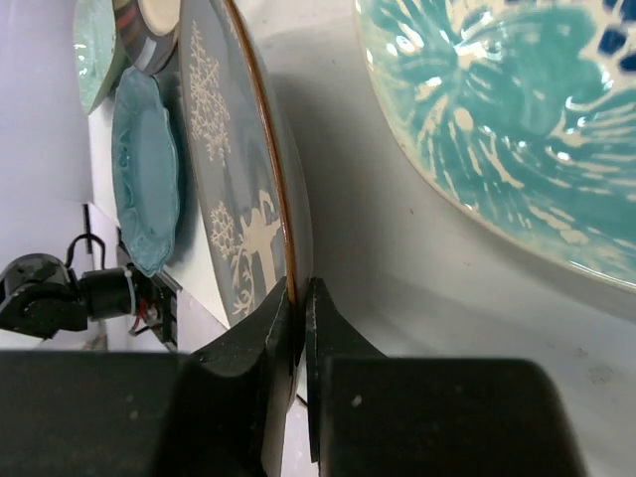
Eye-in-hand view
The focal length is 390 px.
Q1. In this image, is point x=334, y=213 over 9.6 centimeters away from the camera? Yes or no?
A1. yes

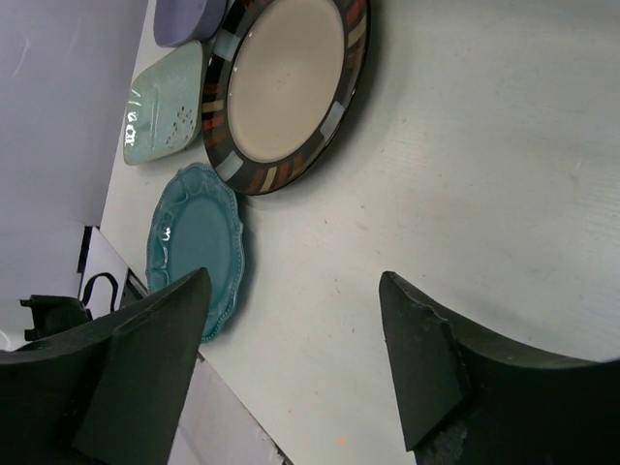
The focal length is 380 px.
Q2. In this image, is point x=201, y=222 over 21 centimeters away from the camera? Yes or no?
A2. yes

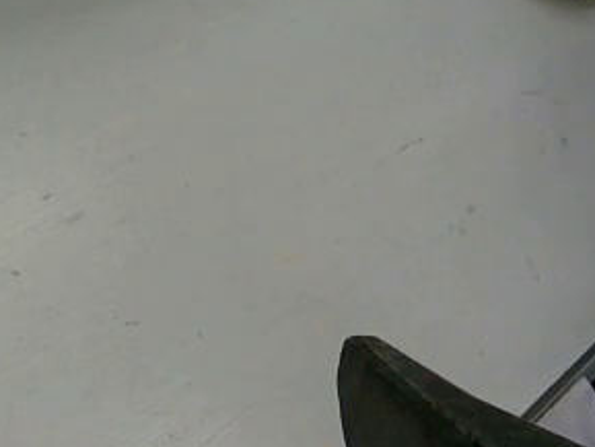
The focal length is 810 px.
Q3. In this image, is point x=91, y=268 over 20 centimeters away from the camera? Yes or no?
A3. yes

